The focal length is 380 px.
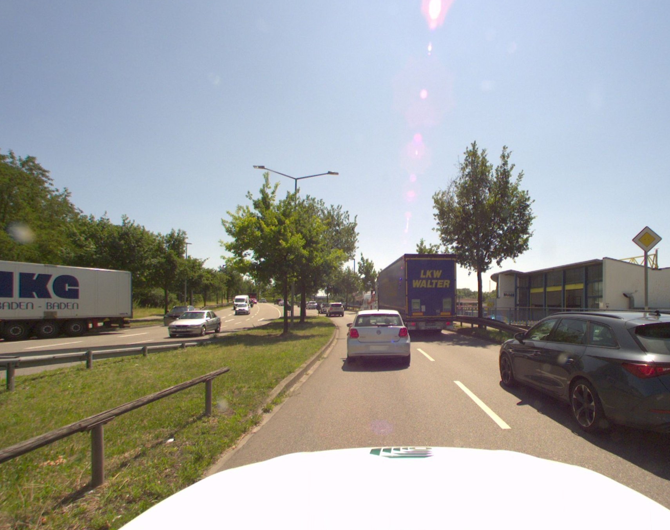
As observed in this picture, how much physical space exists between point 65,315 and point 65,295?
1056 millimetres

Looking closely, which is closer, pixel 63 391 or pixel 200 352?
pixel 63 391

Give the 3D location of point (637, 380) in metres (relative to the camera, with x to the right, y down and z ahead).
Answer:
(3.02, 1.12, 3.27)

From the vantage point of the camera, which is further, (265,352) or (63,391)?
(265,352)

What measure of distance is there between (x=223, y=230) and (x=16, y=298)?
39.9 feet

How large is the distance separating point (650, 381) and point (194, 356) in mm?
11198

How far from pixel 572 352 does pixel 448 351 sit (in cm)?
774

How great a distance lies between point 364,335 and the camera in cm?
943

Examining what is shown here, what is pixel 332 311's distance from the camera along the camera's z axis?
4496 centimetres

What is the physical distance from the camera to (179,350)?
43.8 ft

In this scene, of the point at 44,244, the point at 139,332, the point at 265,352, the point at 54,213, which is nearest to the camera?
the point at 265,352

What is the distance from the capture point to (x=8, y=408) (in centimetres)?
619

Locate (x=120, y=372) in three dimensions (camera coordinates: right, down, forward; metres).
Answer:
(-4.64, 2.40, 9.14)

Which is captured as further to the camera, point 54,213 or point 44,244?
point 54,213

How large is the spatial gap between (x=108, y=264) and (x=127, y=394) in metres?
25.2

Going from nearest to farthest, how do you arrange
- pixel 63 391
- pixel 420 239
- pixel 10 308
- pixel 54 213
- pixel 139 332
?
pixel 63 391 < pixel 10 308 < pixel 139 332 < pixel 420 239 < pixel 54 213

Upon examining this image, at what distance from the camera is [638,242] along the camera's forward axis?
737 cm

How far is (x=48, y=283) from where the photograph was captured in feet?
76.8

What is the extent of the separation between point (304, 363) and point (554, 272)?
34751 millimetres

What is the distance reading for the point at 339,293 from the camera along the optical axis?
77.7 m

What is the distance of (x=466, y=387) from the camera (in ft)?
22.4

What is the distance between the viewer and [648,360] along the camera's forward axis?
3227mm

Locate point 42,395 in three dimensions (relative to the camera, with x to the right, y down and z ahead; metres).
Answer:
(-4.89, 2.23, 7.21)
